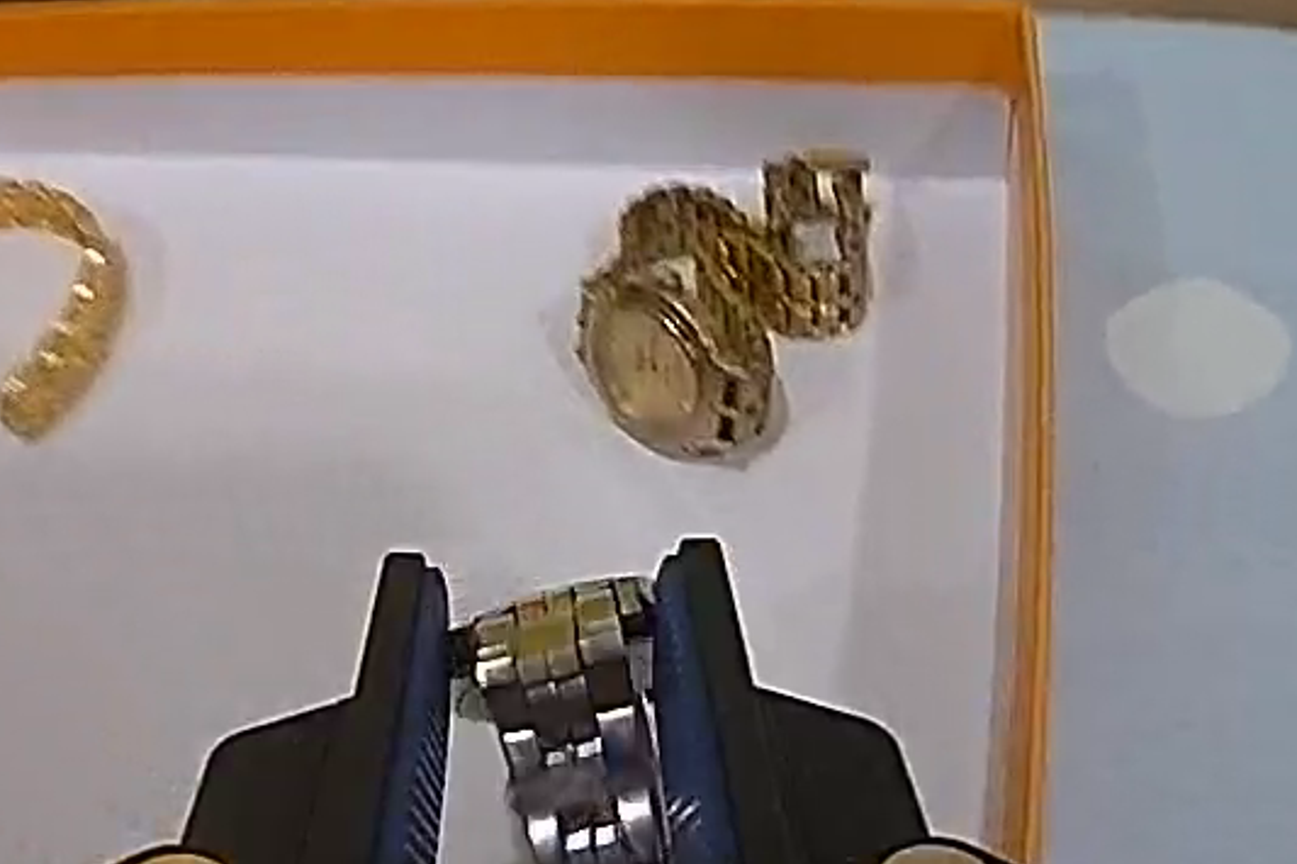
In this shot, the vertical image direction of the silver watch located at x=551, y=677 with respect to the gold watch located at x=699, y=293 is down.
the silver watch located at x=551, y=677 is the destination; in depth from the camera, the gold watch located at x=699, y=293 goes closer
